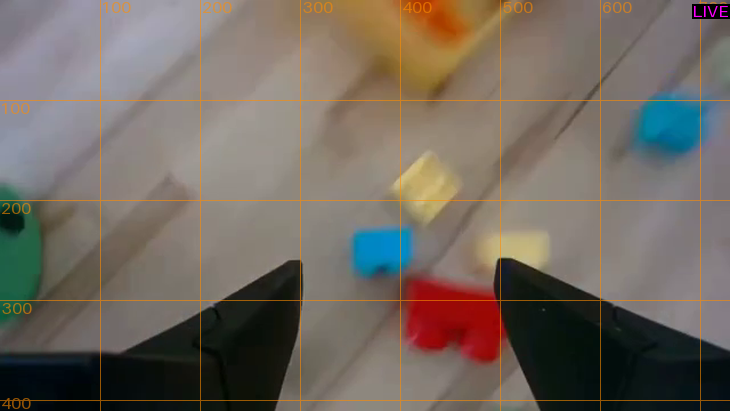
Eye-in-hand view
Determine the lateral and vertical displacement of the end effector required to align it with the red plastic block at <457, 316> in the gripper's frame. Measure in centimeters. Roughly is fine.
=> 4 right, 7 down
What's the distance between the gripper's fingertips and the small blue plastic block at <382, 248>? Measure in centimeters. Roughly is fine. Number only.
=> 10
